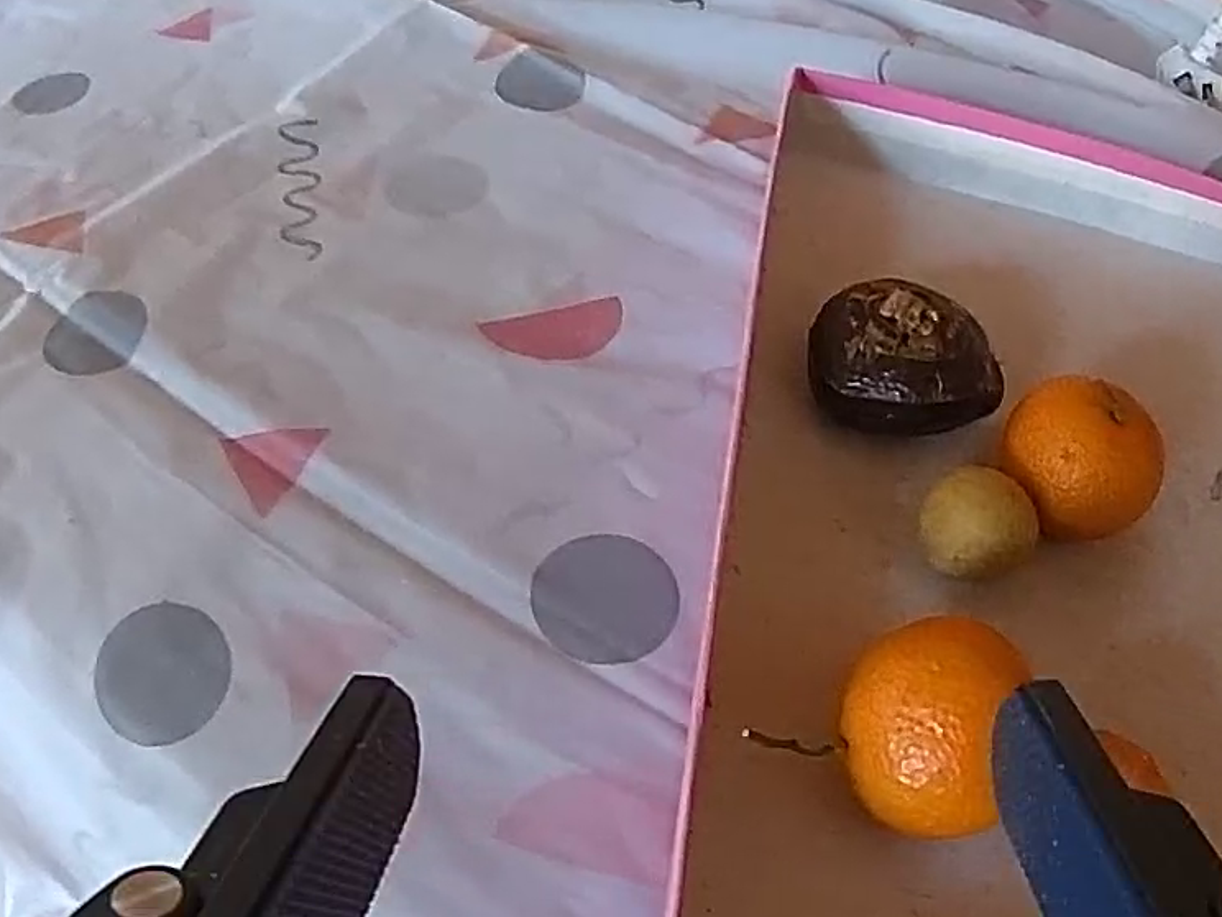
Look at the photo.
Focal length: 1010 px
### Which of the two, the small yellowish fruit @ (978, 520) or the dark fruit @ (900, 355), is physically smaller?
the small yellowish fruit

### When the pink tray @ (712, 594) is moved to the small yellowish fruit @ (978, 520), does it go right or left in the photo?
right

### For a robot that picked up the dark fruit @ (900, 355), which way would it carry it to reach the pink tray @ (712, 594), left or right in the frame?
left

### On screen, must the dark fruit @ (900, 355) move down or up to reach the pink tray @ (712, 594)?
down

